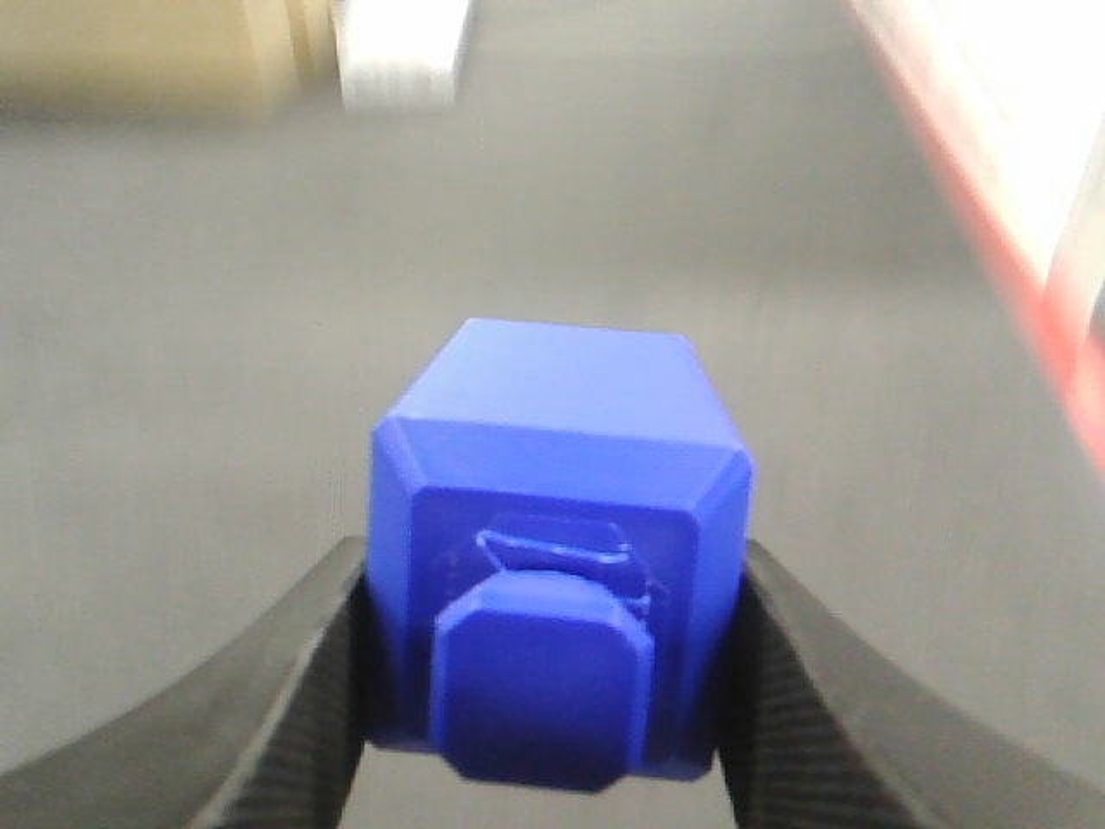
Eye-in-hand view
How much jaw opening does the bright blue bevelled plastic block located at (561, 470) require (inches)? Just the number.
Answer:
1.8
